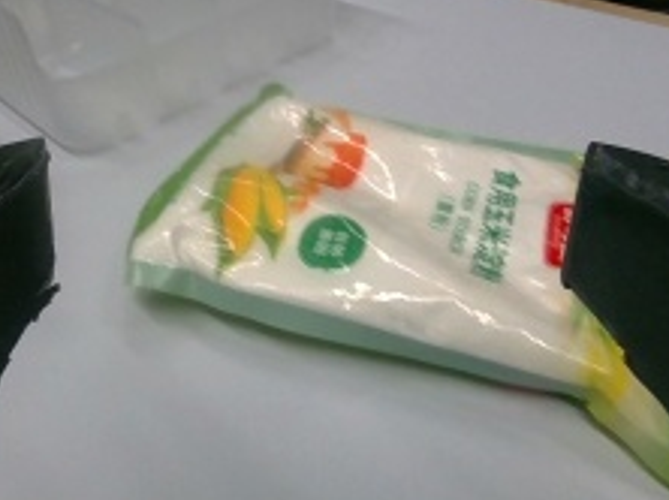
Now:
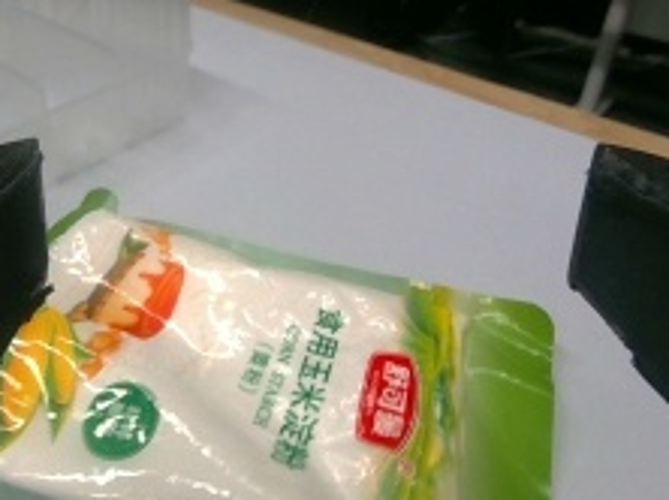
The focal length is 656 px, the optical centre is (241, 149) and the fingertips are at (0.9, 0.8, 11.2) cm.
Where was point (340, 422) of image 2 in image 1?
[528, 253]
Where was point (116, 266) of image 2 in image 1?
[302, 137]
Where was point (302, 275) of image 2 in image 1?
[475, 147]
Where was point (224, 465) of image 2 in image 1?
[428, 279]
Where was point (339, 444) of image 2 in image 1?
[529, 268]
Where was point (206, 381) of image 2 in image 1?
[399, 220]
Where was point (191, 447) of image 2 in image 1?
[396, 266]
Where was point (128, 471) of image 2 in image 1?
[343, 281]
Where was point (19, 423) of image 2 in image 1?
[241, 245]
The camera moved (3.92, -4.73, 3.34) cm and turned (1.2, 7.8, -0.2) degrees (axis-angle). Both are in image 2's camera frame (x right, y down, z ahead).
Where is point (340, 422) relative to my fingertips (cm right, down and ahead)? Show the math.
In image 1: (528, 253)
Lens distortion: small
Corrected for the turn = (528, 253) rotated by (-1.2, -7.8, 0.2) degrees = (427, 263)
Shift in y = 263 - 422 = -159 px
Pixels from centre = 263 - 149 = 114 px
Depth = (focal length * move down - pixels from centre * move ahead) / shift = (656 * (-4.73) - 114 * 3.34) / (-159) = (-3102.88 - 380.76) / (-159) = -3483.64 / (-159) = 21.9 cm
Right of the camera = (x - centre x) * depth / focal length = (340 - 241) * 21.9 / 656 = 3.3 cm
Down from the camera = (y - centre y) * depth / focal length = (422 - 149) * 21.9 / 656 = 9.1 cm
From the fingertips = (right, down, depth) - fingertips = (3.3, 9.1, 21.9) - (0.9, 0.8, 11.2) = (2.4, 8.3, 10.7) cm
Between the fingers? no
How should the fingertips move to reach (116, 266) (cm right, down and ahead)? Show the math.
In image 1: (302, 137)
Lens distortion: small
Corrected for the turn = (302, 137) rotated by (-1.2, -7.8, 0.2) degrees = (213, 151)
Shift in y = 151 - 266 = -115 px
Pixels from centre = 151 - 149 = 2 px
Depth = (focal length * move down - pixels from centre * move ahead) / shift = (656 * (-4.73) - 2 * 3.34) / (-115) = (-3102.88 - 6.68) / (-115) = -3109.56 / (-115) = 27.0 cm
Right of the camera = (x - centre x) * depth / focal length = (116 - 241) * 27.0 / 656 = -5.1 cm
Down from the camera = (y - centre y) * depth / focal length = (266 - 149) * 27.0 / 656 = 4.8 cm
From the fingertips = (right, down, depth) - fingertips = (-5.1, 4.8, 27.0) - (0.9, 0.8, 11.2) = (-6.0, 4.0, 15.8) cm
Between the fingers? no
